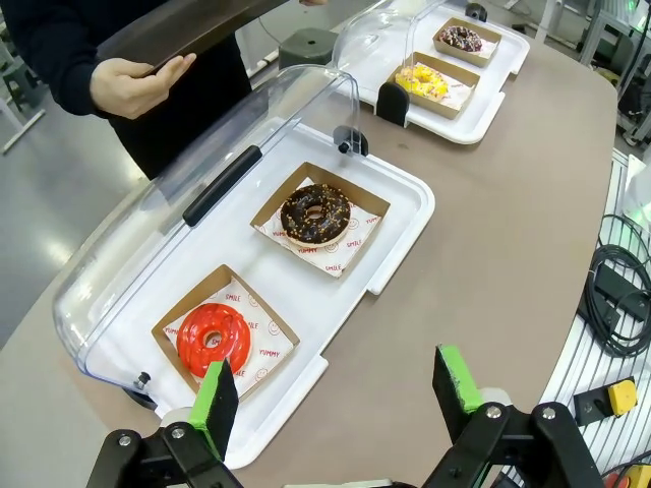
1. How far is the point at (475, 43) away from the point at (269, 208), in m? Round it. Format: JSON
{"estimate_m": 0.58}
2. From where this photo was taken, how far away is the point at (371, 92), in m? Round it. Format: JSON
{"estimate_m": 0.61}
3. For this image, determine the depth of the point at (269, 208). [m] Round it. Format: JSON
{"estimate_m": 0.50}
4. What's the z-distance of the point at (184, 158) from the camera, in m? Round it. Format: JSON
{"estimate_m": 0.37}
